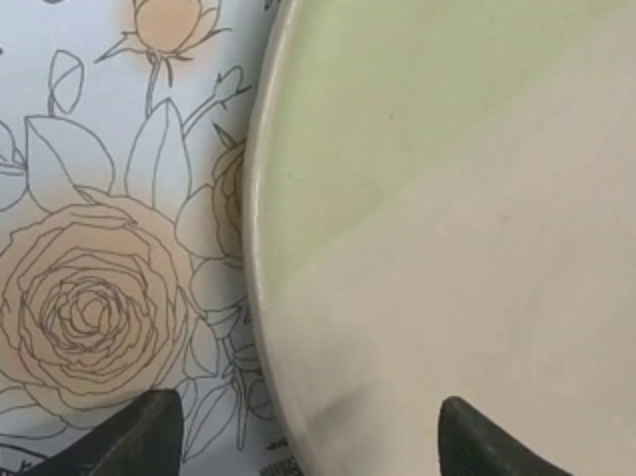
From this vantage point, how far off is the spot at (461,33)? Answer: That's 17.3 cm.
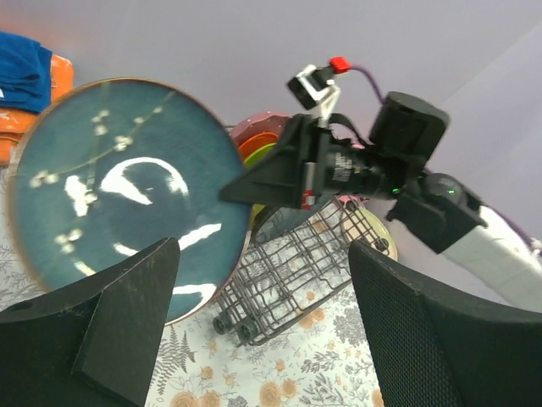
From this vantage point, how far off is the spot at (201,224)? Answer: That's 33.2 cm.
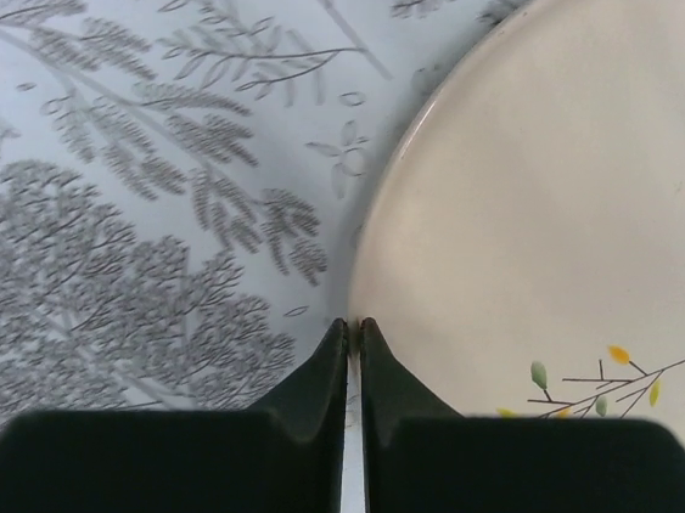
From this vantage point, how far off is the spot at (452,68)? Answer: That's 13.6 cm.
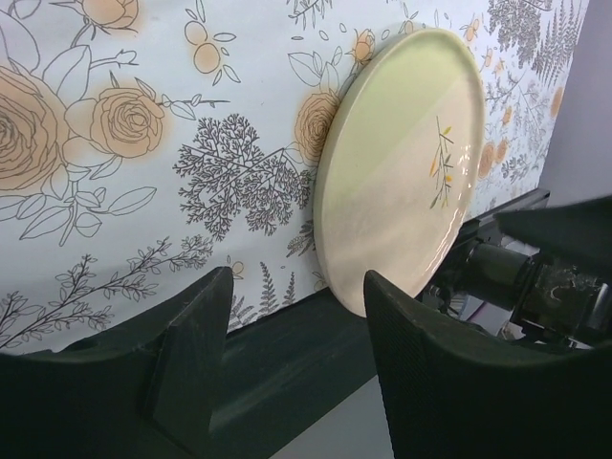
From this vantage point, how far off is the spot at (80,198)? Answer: That's 13.7 cm.
